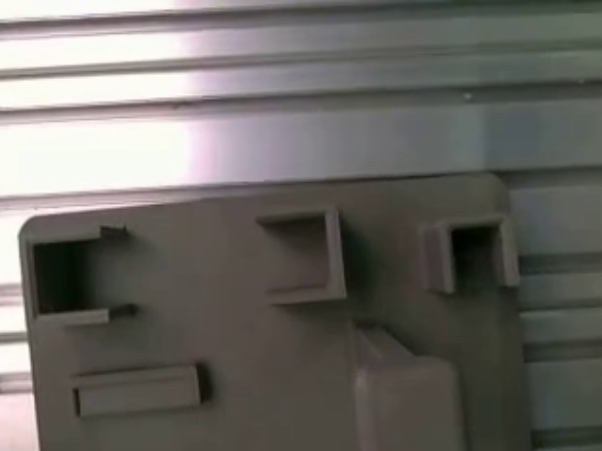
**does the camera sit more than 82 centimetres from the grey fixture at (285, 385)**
Nope

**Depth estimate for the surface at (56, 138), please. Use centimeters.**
Estimated at 34.6 centimetres.

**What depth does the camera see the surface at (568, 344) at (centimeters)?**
Around 34.1 centimetres.

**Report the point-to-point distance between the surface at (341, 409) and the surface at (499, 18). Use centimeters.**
I get 19.2 centimetres.

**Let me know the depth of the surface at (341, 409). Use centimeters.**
Around 33.3 centimetres.

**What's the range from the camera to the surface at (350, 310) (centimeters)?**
That's 33.6 centimetres.

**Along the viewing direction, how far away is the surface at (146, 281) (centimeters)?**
Roughly 33.6 centimetres.

